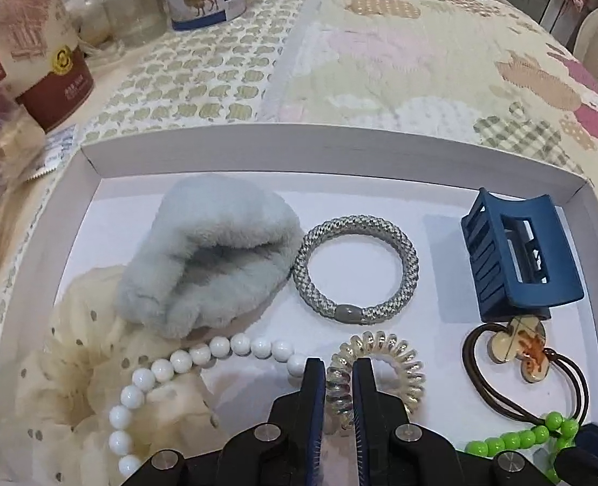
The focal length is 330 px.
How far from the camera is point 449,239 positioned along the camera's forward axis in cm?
16.7

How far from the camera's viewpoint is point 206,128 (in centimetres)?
17.5

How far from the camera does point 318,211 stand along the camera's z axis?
17.8 centimetres

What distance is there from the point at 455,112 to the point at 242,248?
0.667 ft

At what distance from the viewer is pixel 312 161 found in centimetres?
18.6

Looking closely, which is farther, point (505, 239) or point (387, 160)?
point (387, 160)

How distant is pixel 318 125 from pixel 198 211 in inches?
3.50

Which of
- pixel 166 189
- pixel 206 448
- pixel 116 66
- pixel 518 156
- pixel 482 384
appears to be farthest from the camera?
pixel 116 66

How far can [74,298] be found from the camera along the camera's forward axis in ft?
0.418

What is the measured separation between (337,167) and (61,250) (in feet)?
0.580

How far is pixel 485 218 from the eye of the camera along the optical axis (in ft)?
0.467

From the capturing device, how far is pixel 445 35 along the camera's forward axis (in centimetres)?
31.5

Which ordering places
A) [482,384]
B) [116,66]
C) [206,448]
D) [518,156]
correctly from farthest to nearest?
[116,66], [518,156], [482,384], [206,448]

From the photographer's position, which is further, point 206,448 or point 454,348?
point 454,348

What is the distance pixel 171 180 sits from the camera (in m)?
0.197

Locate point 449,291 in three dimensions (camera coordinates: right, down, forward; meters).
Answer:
(0.074, 0.023, 0.151)

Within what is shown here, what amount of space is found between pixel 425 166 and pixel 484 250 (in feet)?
0.204

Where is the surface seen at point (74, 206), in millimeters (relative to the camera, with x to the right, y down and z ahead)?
(-147, -28, 180)

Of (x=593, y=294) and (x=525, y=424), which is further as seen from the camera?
(x=593, y=294)

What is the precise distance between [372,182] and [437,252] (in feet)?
0.184

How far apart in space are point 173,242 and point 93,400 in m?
0.076

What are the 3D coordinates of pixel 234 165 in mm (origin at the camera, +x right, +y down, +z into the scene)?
(-39, -46, 193)

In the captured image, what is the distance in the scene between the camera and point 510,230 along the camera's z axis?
15.3cm
